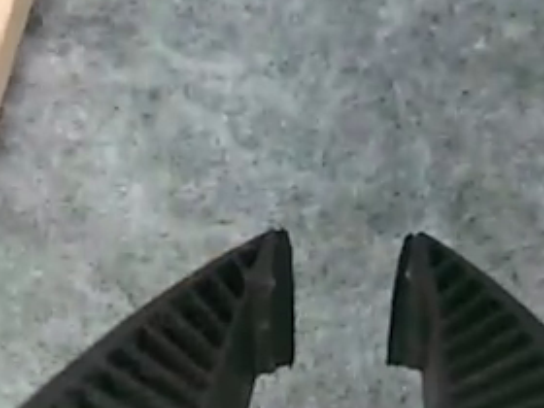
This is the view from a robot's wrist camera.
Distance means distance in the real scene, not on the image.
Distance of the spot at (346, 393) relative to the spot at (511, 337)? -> 52 mm.
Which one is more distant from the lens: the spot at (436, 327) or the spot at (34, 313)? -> The spot at (34, 313).
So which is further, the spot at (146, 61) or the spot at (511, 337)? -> The spot at (146, 61).
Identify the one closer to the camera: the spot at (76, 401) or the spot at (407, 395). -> The spot at (76, 401).
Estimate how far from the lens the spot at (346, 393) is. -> 153 mm.
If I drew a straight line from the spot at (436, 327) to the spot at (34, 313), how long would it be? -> 72 mm.
